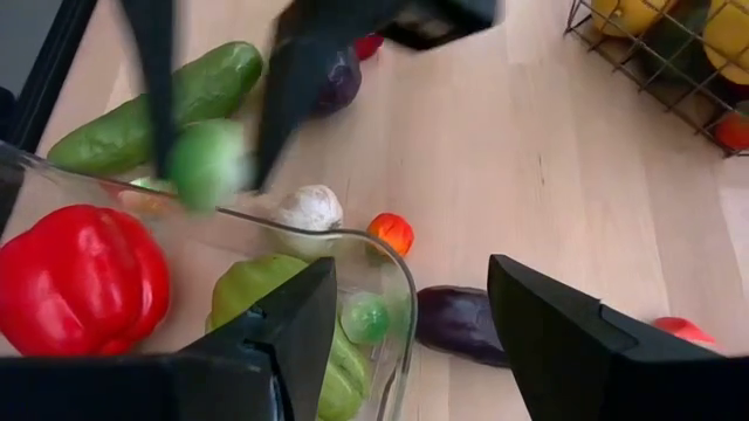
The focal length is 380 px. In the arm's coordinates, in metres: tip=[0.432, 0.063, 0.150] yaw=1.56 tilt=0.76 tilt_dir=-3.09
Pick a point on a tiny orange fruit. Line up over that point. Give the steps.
Tiny orange fruit: pixel (391, 233)
Going straight down, the gripper lands at: (402, 327)
Gap right in the image ≈ -0.006 m
Gap up in the image ≈ 0.054 m
Image right, in the arm's axes = (cos(yaw), sin(yaw)) = (cos(1.56), sin(1.56)) = (0.011, 1.000)
Image up, in the arm's axes = (-sin(yaw), cos(yaw)) = (-1.000, 0.011)
Move = gap right * image right + gap up * image up = -0.006 * (0.011, 1.000) + 0.054 * (-1.000, 0.011) = (-0.054, -0.005) m
Goal = tip + move = (0.432, 0.063) + (-0.054, -0.005) = (0.378, 0.058) m
Length of the move = sqrt((-0.054)^2 + (-0.005)^2) = 0.054 m
Lined up already (within 0.02 m)? 0.054 >= 0.02, so no
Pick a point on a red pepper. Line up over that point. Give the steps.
Red pepper: pixel (80, 278)
Going straight down, the gripper lands at: (402, 327)
Gap right in the image ≈ -0.166 m
Gap up in the image ≈ 0.017 m
Image right, in the arm's axes = (cos(yaw), sin(yaw)) = (cos(1.56), sin(1.56)) = (0.011, 1.000)
Image up, in the arm's axes = (-sin(yaw), cos(yaw)) = (-1.000, 0.011)
Move = gap right * image right + gap up * image up = -0.166 * (0.011, 1.000) + 0.017 * (-1.000, 0.011) = (-0.019, -0.166) m
Goal = tip + move = (0.432, 0.063) + (-0.019, -0.166) = (0.413, -0.103) m
Length of the move = sqrt((-0.019)^2 + (-0.166)^2) = 0.167 m
Lined up already (within 0.02 m)? 0.167 >= 0.02, so no
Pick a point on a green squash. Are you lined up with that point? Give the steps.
Green squash: pixel (249, 278)
Going straight down, the gripper lands at: (402, 327)
Gap right in the image ≈ -0.080 m
Gap up in the image ≈ 0.019 m
Image right, in the arm's axes = (cos(yaw), sin(yaw)) = (cos(1.56), sin(1.56)) = (0.011, 1.000)
Image up, in the arm's axes = (-sin(yaw), cos(yaw)) = (-1.000, 0.011)
Move = gap right * image right + gap up * image up = -0.080 * (0.011, 1.000) + 0.019 * (-1.000, 0.011) = (-0.020, -0.080) m
Goal = tip + move = (0.432, 0.063) + (-0.020, -0.080) = (0.412, -0.017) m
Length of the move = sqrt((-0.020)^2 + (-0.080)^2) = 0.082 m
Lined up (within 0.02 m)? 0.082 >= 0.02, so no
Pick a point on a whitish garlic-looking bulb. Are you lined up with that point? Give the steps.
Whitish garlic-looking bulb: pixel (307, 211)
Going straight down, the gripper lands at: (402, 327)
Gap right in the image ≈ -0.057 m
Gap up in the image ≈ 0.064 m
Image right, in the arm's axes = (cos(yaw), sin(yaw)) = (cos(1.56), sin(1.56)) = (0.011, 1.000)
Image up, in the arm's axes = (-sin(yaw), cos(yaw)) = (-1.000, 0.011)
Move = gap right * image right + gap up * image up = -0.057 * (0.011, 1.000) + 0.064 * (-1.000, 0.011) = (-0.065, -0.056) m
Goal = tip + move = (0.432, 0.063) + (-0.065, -0.056) = (0.367, 0.007) m
Length of the move = sqrt((-0.065)^2 + (-0.056)^2) = 0.086 m
Lined up (within 0.02 m)? 0.086 >= 0.02, so no
